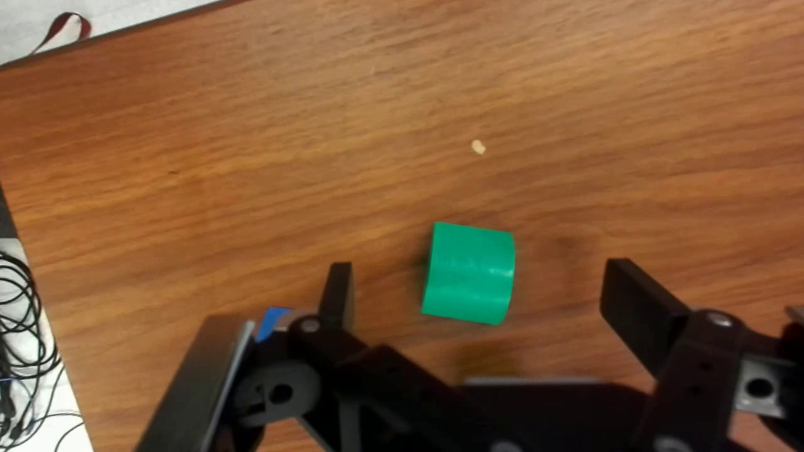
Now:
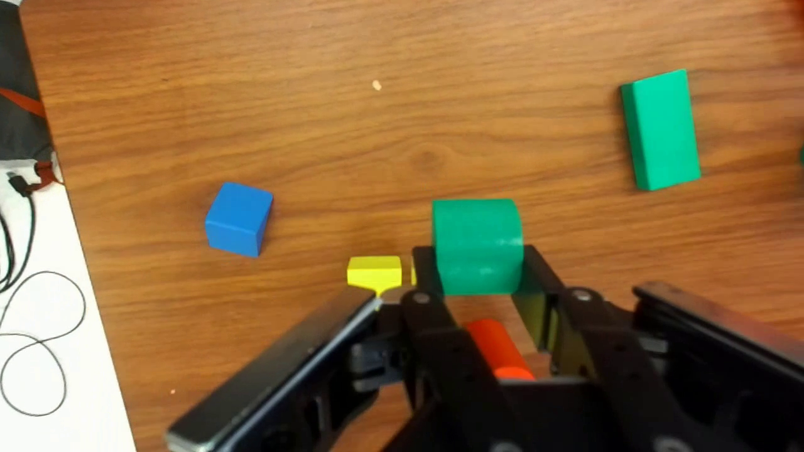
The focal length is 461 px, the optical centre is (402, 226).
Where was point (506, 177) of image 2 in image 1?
[692, 264]
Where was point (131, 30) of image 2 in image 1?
[123, 109]
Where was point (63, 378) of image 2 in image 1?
out of view
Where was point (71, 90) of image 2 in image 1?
[50, 201]
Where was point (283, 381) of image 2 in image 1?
on the gripper
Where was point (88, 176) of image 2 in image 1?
[81, 316]
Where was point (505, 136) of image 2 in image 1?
[686, 202]
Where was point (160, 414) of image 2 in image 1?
out of view
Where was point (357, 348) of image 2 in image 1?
on the gripper
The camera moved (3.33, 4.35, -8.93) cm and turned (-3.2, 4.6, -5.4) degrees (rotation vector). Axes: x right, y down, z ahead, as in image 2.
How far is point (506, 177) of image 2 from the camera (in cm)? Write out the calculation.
Match in image 1: (692, 264)
Lens distortion: small
Corrected for the turn = (692, 264) rotated by (3.2, -4.6, 5.4) degrees = (638, 261)
Shift in x = 638 - 506 = 132 px
Pixels from centre = 638 - 402 = 236 px
Depth = (focal length * move right - pixels from centre * move ahead) / shift = (461 * 3.33 - 236 * (-8.93)) / 132 = (1535.13 - (-2107.48)) / 132 = 3642.61 / 132 = 27.6 cm
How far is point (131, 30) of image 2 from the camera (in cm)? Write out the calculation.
Match in image 1: (123, 109)
Lens distortion: small
Corrected for the turn = (123, 109) rotated by (3.2, -4.6, 5.4) degrees = (79, 44)
Shift in x = 79 - 131 = -52 px
Pixels from centre = 79 - 402 = -323 px
Depth = (focal length * move right - pixels from centre * move ahead) / shift = (461 * 3.33 - (-323) * (-8.93)) / (-52) = (1535.13 - 2884.39) / (-52) = -1349.26 / (-52) = 25.9 cm
